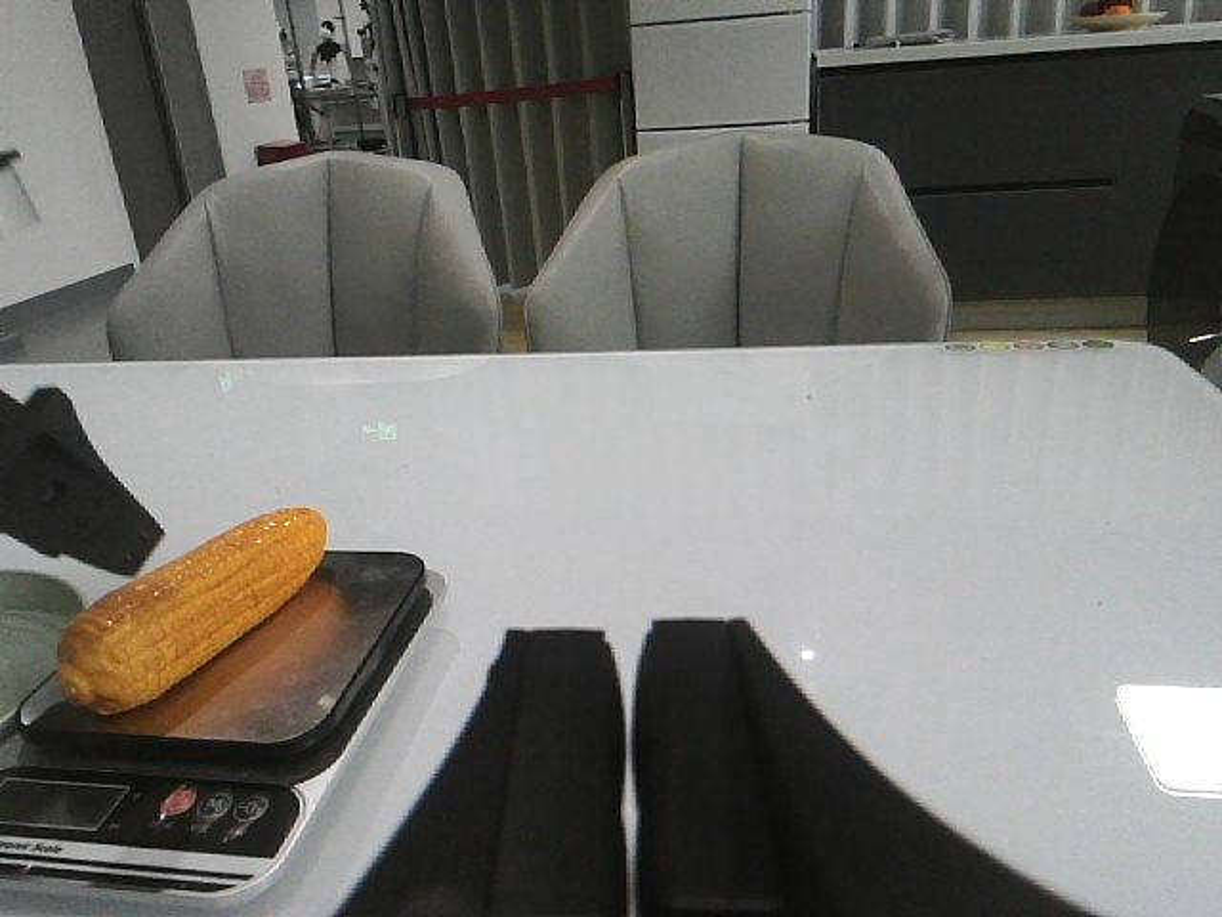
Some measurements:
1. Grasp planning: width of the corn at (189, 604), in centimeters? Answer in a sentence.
To grasp the corn at (189, 604), the gripper must open about 4.5 centimeters.
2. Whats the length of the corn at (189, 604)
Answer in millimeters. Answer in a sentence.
A ruler laid along the corn at (189, 604) would read about 133 millimeters.
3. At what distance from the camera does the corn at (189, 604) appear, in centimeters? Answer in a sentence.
Measured from the camera, the corn at (189, 604) is 39.2 centimeters away.
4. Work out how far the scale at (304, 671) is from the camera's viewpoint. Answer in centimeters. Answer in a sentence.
The z-distance from the camera to the scale at (304, 671) is 39.4 centimeters.
